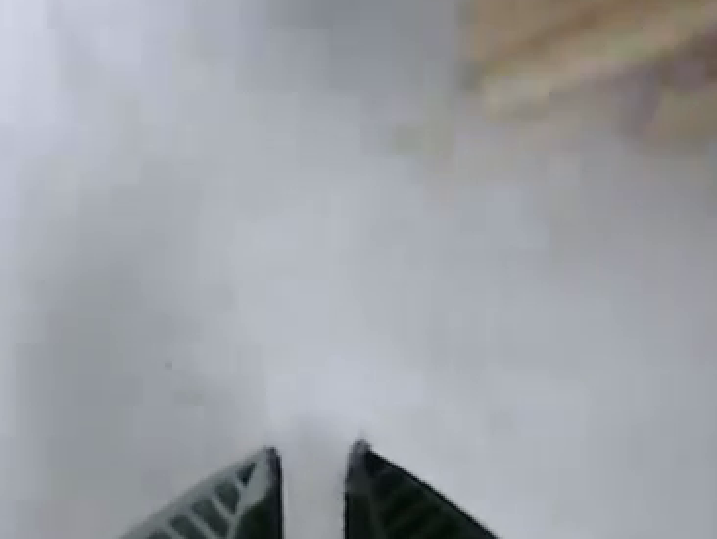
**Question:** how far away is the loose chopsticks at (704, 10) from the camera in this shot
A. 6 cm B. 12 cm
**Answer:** B

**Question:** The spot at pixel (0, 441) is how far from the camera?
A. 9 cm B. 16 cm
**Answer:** B

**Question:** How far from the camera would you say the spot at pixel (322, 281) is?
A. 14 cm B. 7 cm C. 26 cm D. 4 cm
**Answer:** A

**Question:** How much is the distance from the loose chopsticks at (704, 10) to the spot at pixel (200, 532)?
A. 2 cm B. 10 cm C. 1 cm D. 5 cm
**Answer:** B

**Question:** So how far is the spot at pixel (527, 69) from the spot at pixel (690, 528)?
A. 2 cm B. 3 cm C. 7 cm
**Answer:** C

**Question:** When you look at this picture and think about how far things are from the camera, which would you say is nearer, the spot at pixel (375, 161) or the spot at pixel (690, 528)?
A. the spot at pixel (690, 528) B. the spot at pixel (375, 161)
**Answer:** A

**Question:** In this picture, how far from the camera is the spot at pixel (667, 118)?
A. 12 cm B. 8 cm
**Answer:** A

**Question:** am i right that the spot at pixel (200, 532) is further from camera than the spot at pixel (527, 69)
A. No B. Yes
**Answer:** A

